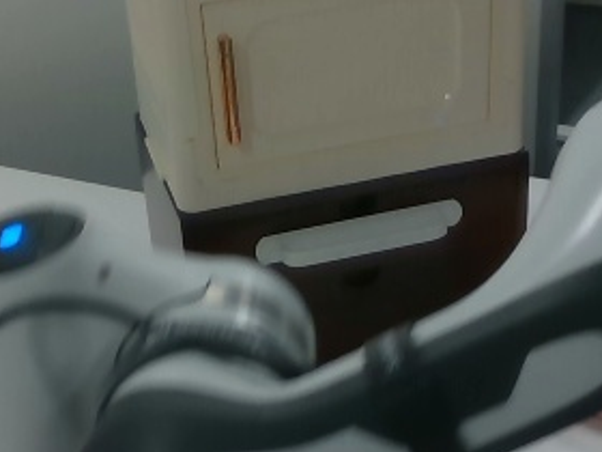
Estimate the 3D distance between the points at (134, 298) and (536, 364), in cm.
18.7
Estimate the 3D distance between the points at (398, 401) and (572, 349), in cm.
6.9
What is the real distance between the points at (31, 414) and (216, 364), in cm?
10.1
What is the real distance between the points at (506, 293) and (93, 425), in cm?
20.9
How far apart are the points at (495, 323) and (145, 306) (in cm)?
17.0
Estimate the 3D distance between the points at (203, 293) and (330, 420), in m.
0.12
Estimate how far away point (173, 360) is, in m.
0.55
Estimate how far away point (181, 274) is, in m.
0.60
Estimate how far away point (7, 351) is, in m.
0.58
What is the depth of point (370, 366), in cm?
50.7
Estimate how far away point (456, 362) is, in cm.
49.8
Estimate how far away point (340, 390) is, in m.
0.51
